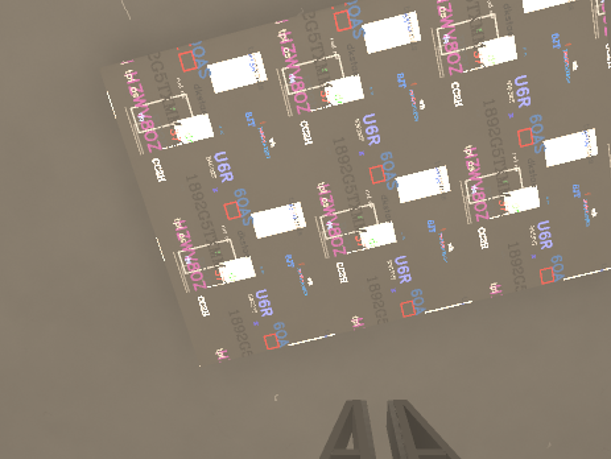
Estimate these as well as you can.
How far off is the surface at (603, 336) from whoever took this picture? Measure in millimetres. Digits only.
377
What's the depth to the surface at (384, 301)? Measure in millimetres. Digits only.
354
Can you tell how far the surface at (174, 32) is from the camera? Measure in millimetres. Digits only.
330
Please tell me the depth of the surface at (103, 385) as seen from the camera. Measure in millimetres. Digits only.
383
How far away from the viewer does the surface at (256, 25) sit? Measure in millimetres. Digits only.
330
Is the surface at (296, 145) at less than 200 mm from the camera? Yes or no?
no
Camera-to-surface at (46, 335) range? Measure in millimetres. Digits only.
374
